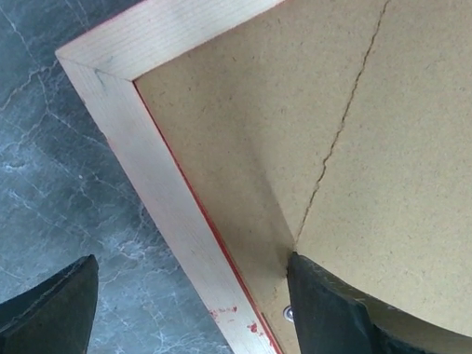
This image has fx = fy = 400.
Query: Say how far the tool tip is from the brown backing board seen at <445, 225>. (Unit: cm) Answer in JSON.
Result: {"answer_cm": 9}
